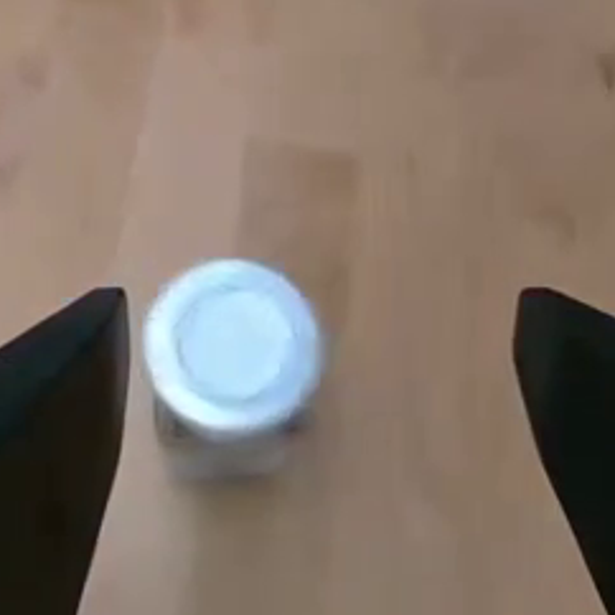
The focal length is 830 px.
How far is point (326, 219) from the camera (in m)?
0.339
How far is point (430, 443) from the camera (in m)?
0.303
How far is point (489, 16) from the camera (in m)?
0.389
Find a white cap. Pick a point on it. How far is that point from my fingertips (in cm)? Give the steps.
Where the fingertips would meet: pixel (321, 338), depth ≈ 11.0 cm
White cap: pixel (229, 329), depth ≈ 20.7 cm
Forward = object depth - fingertip depth = 20.7 - 11.0 = 9.7 cm
Right of the fingertips ≈ -1.4 cm
Down from the fingertips ≈ 1.5 cm
Straight-line distance = √(forward² + right² + down²) = √(9.7² + (-1.4)² + 1.5²) = 9.9 cm
